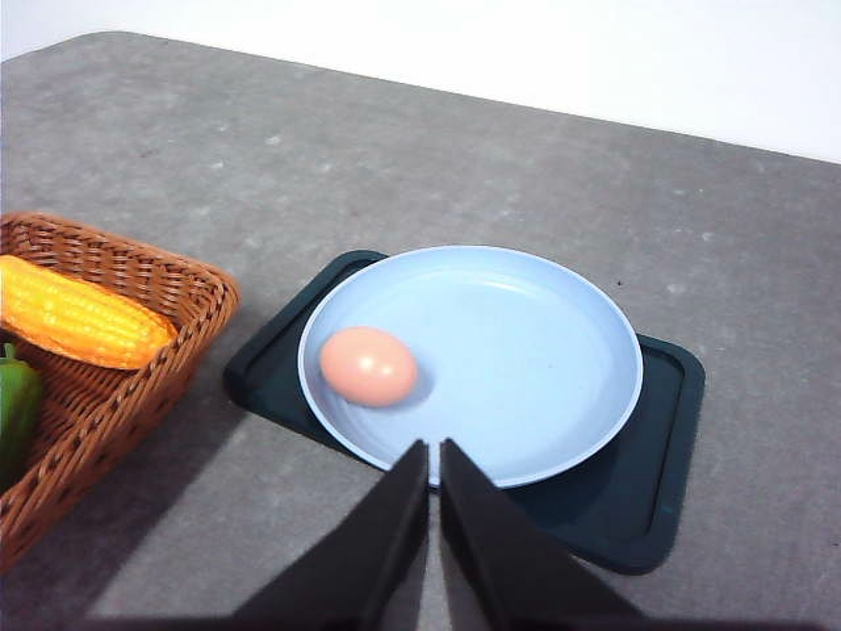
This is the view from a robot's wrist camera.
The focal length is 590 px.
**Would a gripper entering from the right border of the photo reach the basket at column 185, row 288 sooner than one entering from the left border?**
no

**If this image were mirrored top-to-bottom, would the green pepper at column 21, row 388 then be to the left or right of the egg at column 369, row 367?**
left

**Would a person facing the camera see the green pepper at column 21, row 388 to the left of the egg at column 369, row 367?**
no

